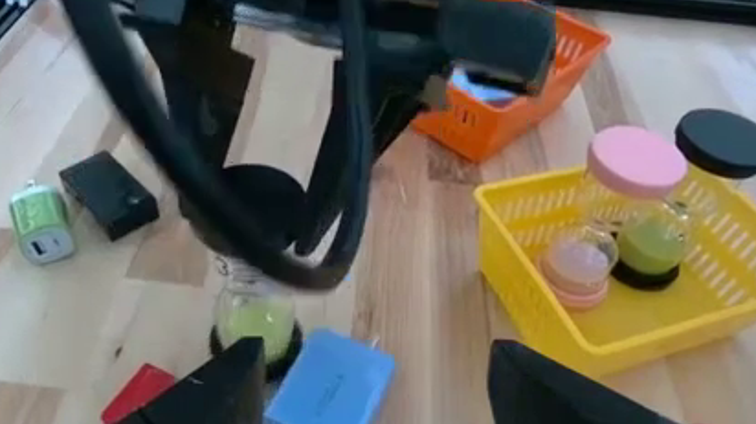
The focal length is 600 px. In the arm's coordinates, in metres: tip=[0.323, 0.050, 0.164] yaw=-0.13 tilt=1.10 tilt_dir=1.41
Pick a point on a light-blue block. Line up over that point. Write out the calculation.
Light-blue block: pixel (331, 395)
Where the gripper would land: below the picture
Error right in the picture ≈ 0.003 m
Error up in the picture ≈ 0.080 m
Picture right, in the arm's axes = (cos(yaw), sin(yaw)) = (cos(-0.13), sin(-0.13)) = (0.992, -0.130)
Picture up, in the arm's axes = (-sin(yaw), cos(yaw)) = (0.130, 0.992)
Move = error right × picture right + error up × picture up = 0.003 × (0.992, -0.130) + 0.080 × (0.130, 0.992) = (0.013, 0.079) m
Goal = tip + move = (0.323, 0.050) + (0.013, 0.079) = (0.336, 0.129) m
Length of the move = √(0.013² + 0.079²) = 0.080 m
Already lined up (within 0.02 m)? 0.080 ≥ 0.02, so no
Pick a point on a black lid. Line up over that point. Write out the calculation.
Black lid: pixel (727, 142)
Where the gripper would land: below the picture
Error right in the picture ≈ 0.195 m
Error up in the picture ≈ 0.183 m
Picture right, in the arm's axes = (cos(yaw), sin(yaw)) = (cos(-0.13), sin(-0.13)) = (0.992, -0.130)
Picture up, in the arm's axes = (-sin(yaw), cos(yaw)) = (0.130, 0.992)
Move = error right × picture right + error up × picture up = 0.195 × (0.992, -0.130) + 0.183 × (0.130, 0.992) = (0.217, 0.156) m
Goal = tip + move = (0.323, 0.050) + (0.217, 0.156) = (0.540, 0.206) m
Length of the move = √(0.217² + 0.156²) = 0.267 m
Already lined up (within 0.02 m)? 0.267 ≥ 0.02, so no
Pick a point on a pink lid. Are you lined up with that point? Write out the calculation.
Pink lid: pixel (637, 160)
Where the gripper would land: below the picture
Error right in the picture ≈ 0.142 m
Error up in the picture ≈ 0.164 m
Picture right, in the arm's axes = (cos(yaw), sin(yaw)) = (cos(-0.13), sin(-0.13)) = (0.992, -0.130)
Picture up, in the arm's axes = (-sin(yaw), cos(yaw)) = (0.130, 0.992)
Move = error right × picture right + error up × picture up = 0.142 × (0.992, -0.130) + 0.164 × (0.130, 0.992) = (0.162, 0.144) m
Goal = tip + move = (0.323, 0.050) + (0.162, 0.144) = (0.485, 0.194) m
Length of the move = √(0.162² + 0.144²) = 0.217 m
Lined up (within 0.02 m)? 0.217 ≥ 0.02, so no
